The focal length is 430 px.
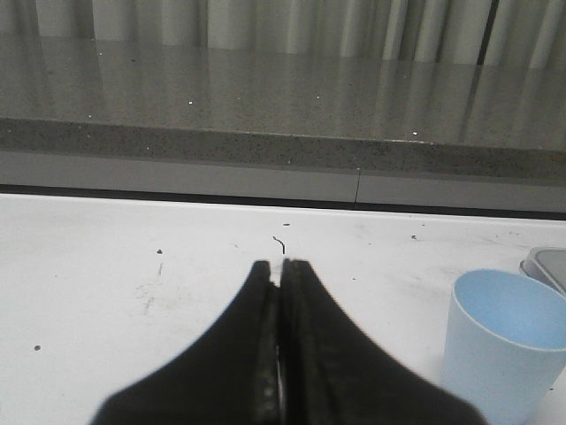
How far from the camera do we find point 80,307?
36.5 cm

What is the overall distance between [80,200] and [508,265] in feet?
1.625

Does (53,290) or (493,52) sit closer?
(53,290)

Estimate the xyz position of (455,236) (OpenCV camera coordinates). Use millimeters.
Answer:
(200, 51, 509)

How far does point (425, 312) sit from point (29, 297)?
0.344 m

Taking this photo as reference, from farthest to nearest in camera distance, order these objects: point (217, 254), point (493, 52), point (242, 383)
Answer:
point (493, 52), point (217, 254), point (242, 383)

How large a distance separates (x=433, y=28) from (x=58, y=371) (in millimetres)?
1091

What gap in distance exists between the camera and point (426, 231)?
1.691ft

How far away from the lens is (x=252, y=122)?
54.5 cm

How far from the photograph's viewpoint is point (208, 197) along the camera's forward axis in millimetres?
551

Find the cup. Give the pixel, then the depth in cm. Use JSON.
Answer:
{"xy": [500, 346], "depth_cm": 24.8}

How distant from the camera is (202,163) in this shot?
0.528m

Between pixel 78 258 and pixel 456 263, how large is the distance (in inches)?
15.13

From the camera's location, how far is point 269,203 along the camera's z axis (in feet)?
1.832

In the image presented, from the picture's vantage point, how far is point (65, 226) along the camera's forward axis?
47.9cm

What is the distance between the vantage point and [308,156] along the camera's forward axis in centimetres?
52.1

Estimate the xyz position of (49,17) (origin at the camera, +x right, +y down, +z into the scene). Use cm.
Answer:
(-57.4, -43.1, 107.3)

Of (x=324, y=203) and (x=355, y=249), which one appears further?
(x=324, y=203)
